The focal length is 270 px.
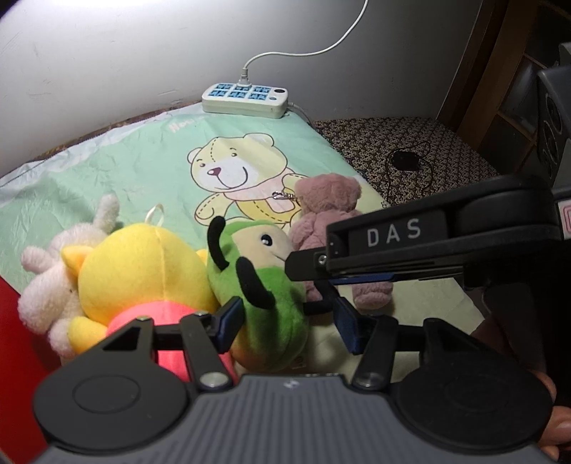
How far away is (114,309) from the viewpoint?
0.142 m

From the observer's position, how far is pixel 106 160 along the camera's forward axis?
34.0 centimetres

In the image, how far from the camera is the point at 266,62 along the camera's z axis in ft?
1.746

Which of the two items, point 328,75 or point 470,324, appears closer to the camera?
point 470,324

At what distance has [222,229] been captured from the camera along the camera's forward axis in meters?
0.181

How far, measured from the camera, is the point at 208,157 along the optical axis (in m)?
0.376

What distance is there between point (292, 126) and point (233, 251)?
35.1 cm

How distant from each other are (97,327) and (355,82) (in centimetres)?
84.4

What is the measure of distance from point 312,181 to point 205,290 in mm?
167

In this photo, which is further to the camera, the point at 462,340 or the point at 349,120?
the point at 349,120

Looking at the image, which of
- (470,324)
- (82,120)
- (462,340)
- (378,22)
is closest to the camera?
(462,340)

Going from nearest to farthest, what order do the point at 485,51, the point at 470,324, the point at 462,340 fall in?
the point at 462,340, the point at 470,324, the point at 485,51

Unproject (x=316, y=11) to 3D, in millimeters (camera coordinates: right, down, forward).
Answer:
(52, -544, 465)

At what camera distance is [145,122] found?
0.408 metres

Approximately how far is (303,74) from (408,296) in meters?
0.606

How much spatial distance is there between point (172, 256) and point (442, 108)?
130.1 cm

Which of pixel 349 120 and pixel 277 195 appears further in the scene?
pixel 349 120

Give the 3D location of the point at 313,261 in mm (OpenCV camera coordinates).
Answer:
(10, 12, 138)

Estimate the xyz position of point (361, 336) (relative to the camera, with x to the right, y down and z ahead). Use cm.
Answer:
(2.8, 4.2, 10.5)

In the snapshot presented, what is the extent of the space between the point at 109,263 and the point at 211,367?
0.466ft

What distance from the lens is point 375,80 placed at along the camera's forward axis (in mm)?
724

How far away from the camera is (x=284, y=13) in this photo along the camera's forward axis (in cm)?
43.9

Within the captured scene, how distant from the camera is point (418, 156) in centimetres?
73.4
